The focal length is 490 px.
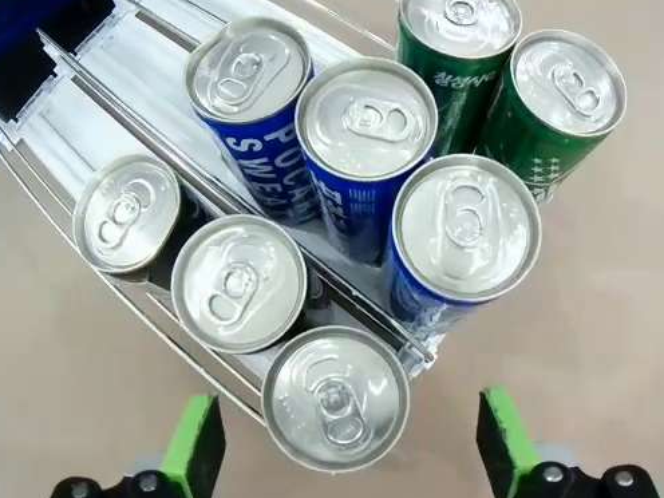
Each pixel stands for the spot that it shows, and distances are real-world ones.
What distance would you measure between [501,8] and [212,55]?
123 mm

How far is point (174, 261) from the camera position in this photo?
0.637ft

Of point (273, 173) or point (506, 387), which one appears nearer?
point (273, 173)

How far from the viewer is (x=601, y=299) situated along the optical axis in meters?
0.285

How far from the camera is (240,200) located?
310mm

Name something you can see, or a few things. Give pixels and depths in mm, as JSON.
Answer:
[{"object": "cans", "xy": [366, 118], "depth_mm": 169}]

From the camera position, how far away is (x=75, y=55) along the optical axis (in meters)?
0.355

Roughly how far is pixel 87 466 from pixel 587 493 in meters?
0.312

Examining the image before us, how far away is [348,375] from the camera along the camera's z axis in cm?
16.5

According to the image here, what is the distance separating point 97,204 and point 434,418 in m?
0.220

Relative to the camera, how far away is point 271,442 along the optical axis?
279 mm

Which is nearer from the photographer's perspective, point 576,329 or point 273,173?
point 273,173

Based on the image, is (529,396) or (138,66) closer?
(529,396)

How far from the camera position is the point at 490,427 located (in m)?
0.126

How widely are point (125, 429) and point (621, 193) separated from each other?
1.248 feet

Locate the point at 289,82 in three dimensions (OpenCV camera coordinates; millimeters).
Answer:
(-17, -64, 178)

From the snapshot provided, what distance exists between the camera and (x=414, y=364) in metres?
0.280

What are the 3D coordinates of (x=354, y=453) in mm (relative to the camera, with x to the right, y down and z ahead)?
(7, 72, 160)
